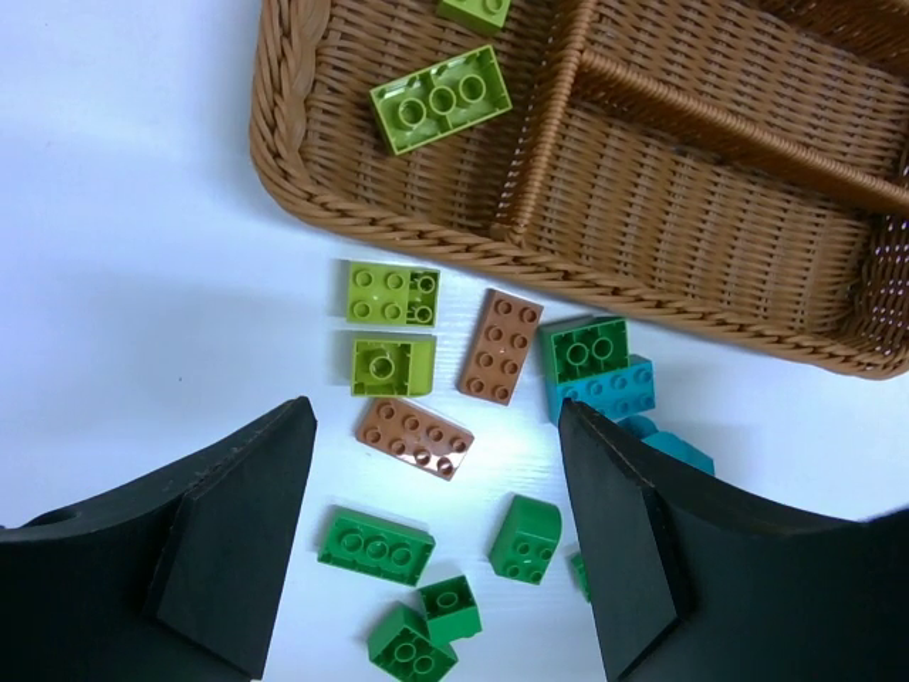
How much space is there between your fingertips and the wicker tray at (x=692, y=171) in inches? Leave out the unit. 10.4
